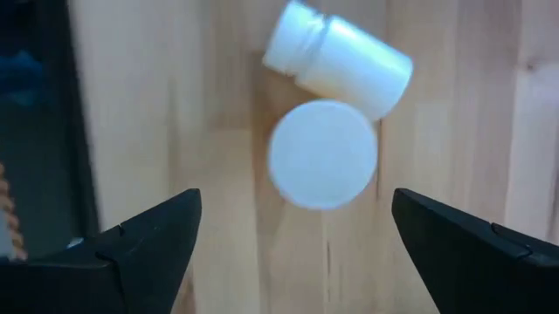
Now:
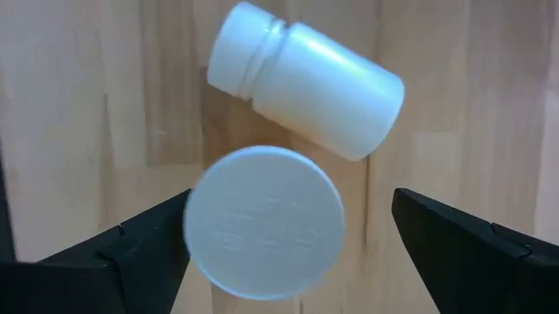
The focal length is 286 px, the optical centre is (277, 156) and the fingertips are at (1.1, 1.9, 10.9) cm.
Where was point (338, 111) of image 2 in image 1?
[364, 82]
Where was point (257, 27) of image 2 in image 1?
[305, 20]
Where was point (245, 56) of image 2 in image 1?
[296, 42]
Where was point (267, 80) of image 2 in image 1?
[311, 61]
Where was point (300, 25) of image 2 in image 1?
[336, 17]
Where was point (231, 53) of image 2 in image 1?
[285, 41]
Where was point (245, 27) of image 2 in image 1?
[297, 20]
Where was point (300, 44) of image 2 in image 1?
[337, 32]
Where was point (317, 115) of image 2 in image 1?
[348, 86]
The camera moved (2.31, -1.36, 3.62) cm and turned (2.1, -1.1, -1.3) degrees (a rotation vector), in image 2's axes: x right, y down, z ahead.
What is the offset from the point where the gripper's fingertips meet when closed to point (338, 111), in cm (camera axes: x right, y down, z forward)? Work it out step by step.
Match in image 1: (364, 82)
Lens distortion: small
Corrected for the turn = (364, 82) rotated by (-2.1, 1.1, 1.3) degrees = (371, 95)
Parallax in x = 371 - 338 = 33 px
Pixels from centre = 371 - 277 = 94 px
Depth = (focal length · move right - pixels from centre · move ahead) / parallax = (286 · 2.31 - 94 · 3.62) / 33 = (660.66 - 340.28) / 33 = 320.38 / 33 = 9.7 cm
Right of the camera = (x - centre x) · depth / focal length = (338 - 277) · 9.7 / 286 = 2.1 cm
Down from the camera = (y - centre y) · depth / focal length = (111 - 156) · 9.7 / 286 = -1.5 cm
From the fingertips = (right, down, depth) - fingertips = (2.1, -1.5, 9.7) - (1.1, 1.9, 10.9) = (1.0, -3.4, -1.2) cm
Between the fingers? no
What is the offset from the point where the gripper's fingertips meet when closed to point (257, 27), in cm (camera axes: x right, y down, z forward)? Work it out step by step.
Match in image 1: (305, 20)
Lens distortion: small
Corrected for the turn = (305, 20) rotated by (-2.1, 1.1, 1.3) degrees = (313, 33)
Parallax in x = 313 - 257 = 56 px
Pixels from centre = 313 - 277 = 36 px
Depth = (focal length · move right - pixels from centre · move ahead) / parallax = (286 · 2.31 - 36 · 3.62) / 56 = (660.66 - 130.32) / 56 = 530.34 / 56 = 9.5 cm
Right of the camera = (x - centre x) · depth / focal length = (257 - 277) · 9.5 / 286 = -0.7 cm
Down from the camera = (y - centre y) · depth / focal length = (27 - 156) · 9.5 / 286 = -4.3 cm
From the fingertips = (right, down, depth) - fingertips = (-0.7, -4.3, 9.5) - (1.1, 1.9, 10.9) = (-1.8, -6.2, -1.4) cm
Between the fingers? no
